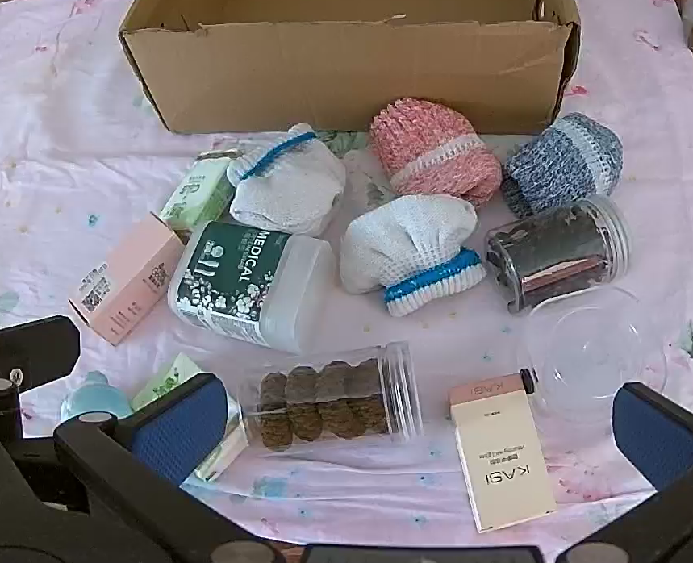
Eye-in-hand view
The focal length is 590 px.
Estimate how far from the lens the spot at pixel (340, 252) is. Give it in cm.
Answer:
35
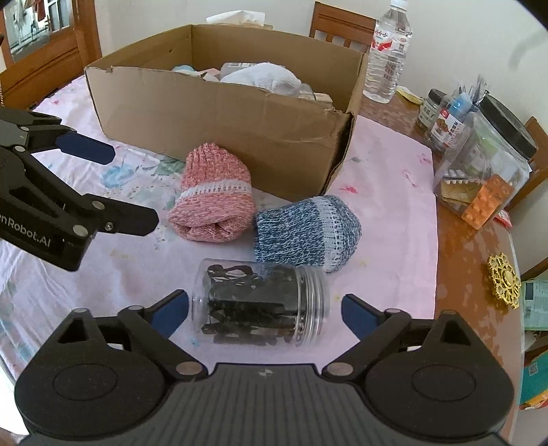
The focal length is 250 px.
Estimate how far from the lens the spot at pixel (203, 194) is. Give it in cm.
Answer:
19
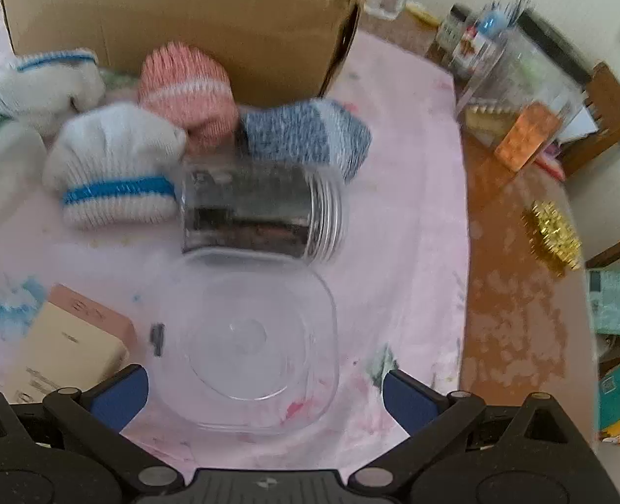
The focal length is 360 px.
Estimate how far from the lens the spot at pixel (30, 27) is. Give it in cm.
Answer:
19
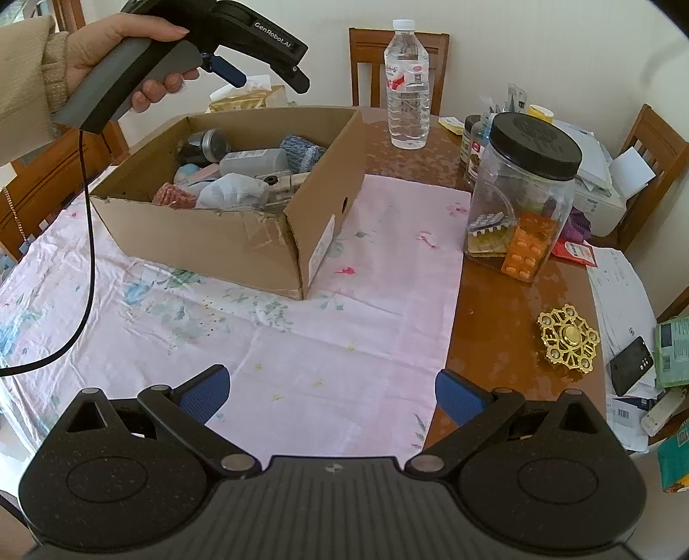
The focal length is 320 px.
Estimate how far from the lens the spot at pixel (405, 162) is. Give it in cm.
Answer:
45
